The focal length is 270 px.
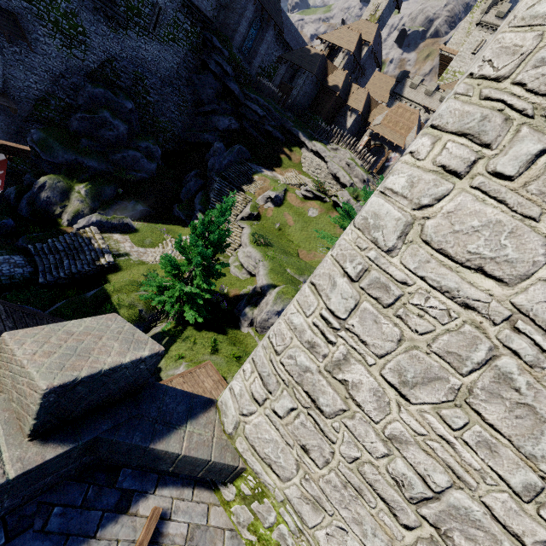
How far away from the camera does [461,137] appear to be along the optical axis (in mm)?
2477

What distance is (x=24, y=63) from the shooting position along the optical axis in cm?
2133

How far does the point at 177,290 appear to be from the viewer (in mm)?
14891

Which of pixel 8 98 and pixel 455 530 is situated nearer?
pixel 455 530

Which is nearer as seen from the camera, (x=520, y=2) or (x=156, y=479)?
(x=520, y=2)

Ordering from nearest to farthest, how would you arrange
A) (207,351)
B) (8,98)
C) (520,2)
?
(520,2) < (207,351) < (8,98)

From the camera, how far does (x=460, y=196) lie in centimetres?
248

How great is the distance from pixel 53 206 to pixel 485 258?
1104 inches

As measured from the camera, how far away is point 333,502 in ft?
11.0

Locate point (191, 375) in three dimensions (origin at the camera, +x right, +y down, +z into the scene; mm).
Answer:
(-3227, 4072, 10812)

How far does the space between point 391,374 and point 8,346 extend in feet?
14.1

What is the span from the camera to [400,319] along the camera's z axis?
2.82m

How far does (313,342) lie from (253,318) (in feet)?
42.2

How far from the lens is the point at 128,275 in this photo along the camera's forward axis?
1856 centimetres

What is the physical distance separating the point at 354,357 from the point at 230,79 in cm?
3758

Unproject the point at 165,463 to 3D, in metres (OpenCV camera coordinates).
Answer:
(-1.51, 2.69, 3.85)

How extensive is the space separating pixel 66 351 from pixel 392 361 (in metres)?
3.70

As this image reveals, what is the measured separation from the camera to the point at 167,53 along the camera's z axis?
27234mm

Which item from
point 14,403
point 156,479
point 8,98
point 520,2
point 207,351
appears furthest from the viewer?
point 8,98

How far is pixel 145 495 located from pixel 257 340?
1169 cm

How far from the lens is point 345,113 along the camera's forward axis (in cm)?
4125

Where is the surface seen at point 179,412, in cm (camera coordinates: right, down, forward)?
(-144, 214, 420)

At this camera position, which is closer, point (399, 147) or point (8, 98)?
point (8, 98)
